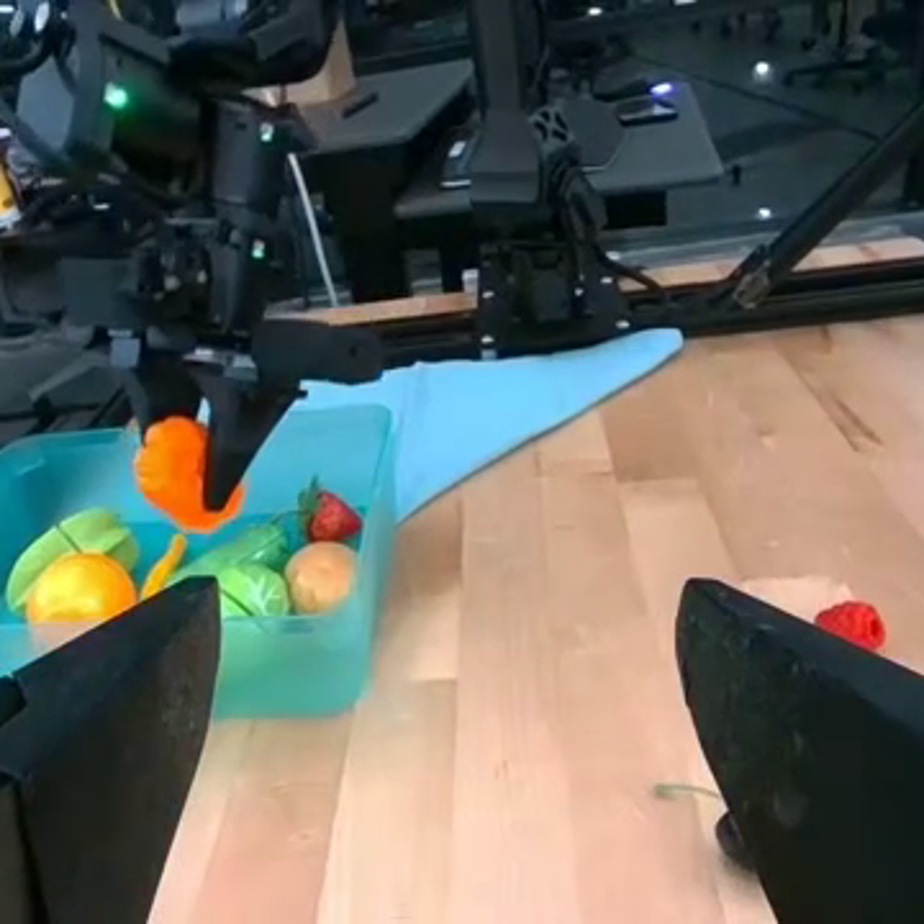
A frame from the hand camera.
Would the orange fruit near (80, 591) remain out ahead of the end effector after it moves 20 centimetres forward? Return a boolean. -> true
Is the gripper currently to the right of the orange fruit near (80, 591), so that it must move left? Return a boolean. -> true
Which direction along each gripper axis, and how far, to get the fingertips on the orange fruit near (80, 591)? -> 16.0 centimetres left, 14.4 centimetres down and 27.3 centimetres forward
